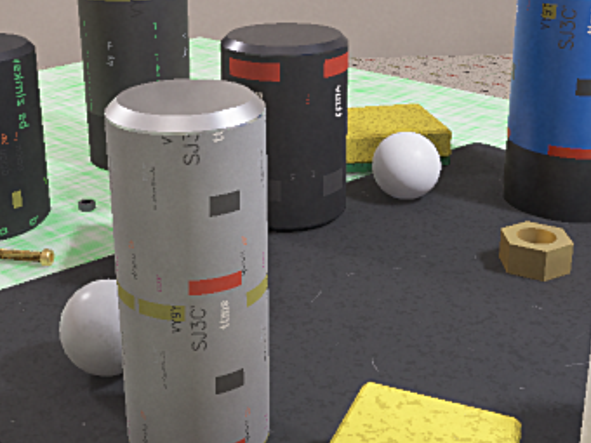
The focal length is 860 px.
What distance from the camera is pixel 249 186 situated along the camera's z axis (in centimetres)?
27.7

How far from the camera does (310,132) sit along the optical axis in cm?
47.7

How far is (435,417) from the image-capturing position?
12.01 inches

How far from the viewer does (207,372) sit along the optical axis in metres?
0.293

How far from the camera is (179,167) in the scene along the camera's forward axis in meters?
0.262

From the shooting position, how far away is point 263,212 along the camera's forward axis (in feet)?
0.950

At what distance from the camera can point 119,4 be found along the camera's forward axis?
54.9 centimetres

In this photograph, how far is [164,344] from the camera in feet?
0.948
